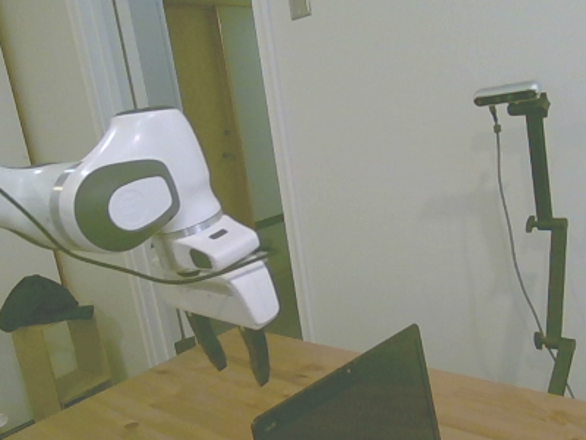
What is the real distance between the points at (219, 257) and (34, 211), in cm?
19.3
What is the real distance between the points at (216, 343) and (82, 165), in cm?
30.2
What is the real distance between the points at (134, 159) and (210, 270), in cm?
14.4
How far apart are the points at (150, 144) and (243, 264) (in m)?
0.157
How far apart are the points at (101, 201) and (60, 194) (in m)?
0.051
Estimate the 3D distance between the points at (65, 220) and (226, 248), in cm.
15.8
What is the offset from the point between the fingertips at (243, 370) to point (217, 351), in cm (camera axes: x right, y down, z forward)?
-3.7, -2.2, 1.6
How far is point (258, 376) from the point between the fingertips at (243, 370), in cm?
5.0
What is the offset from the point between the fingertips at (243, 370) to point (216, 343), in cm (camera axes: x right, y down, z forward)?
-3.9, -3.2, 1.4
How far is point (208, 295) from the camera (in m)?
0.682
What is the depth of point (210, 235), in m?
0.635
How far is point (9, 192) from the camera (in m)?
0.586
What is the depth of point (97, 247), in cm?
56.3
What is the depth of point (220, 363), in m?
0.771
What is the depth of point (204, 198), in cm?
63.6
